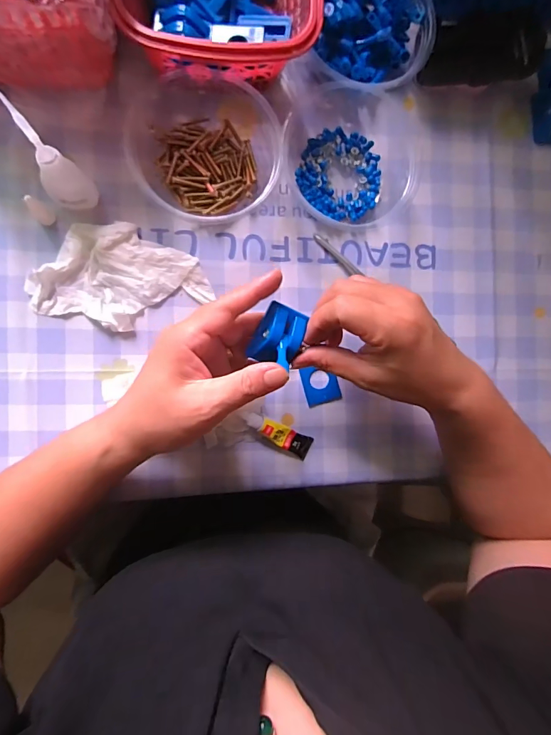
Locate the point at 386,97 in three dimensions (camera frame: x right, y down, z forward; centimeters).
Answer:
(10.2, -24.8, 36.8)

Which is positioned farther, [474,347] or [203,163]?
[474,347]

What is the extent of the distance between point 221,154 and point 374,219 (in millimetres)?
145

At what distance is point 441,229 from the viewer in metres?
0.375

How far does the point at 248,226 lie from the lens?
35.0 centimetres

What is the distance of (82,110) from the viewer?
317mm

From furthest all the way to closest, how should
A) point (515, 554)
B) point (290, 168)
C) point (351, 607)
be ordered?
point (290, 168), point (515, 554), point (351, 607)

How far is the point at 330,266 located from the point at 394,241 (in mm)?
65

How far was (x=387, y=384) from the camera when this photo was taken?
26.7 cm

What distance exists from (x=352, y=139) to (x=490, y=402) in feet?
0.817

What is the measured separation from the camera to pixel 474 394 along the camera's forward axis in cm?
28.2

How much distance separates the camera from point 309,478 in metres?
0.355

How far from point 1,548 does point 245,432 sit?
0.181 metres

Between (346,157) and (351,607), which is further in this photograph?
(346,157)

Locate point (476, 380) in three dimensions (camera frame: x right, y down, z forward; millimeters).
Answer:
(143, 9, 285)

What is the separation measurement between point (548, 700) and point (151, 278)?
3.498 feet

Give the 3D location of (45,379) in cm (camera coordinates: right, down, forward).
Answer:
(-18.5, 1.0, 32.3)

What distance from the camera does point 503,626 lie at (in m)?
0.828

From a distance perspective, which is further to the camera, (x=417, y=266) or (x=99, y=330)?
(x=417, y=266)

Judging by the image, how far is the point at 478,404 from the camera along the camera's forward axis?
0.286 metres

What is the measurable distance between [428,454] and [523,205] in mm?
255

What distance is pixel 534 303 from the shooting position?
15.11 inches

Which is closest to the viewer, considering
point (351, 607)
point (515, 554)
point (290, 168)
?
point (351, 607)
